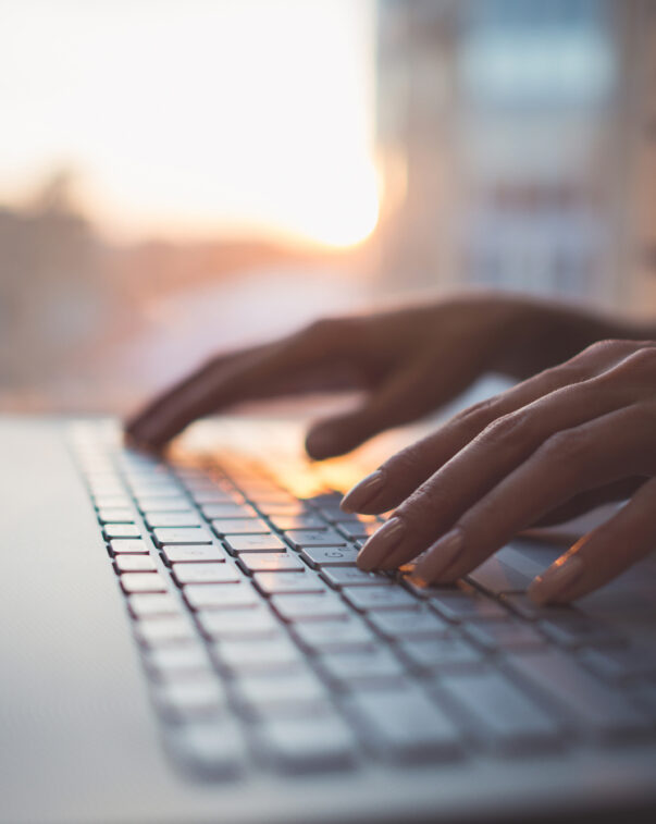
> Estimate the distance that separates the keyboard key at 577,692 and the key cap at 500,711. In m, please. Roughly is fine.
0.02
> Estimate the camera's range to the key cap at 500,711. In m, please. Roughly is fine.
0.25
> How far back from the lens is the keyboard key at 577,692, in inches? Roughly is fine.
10
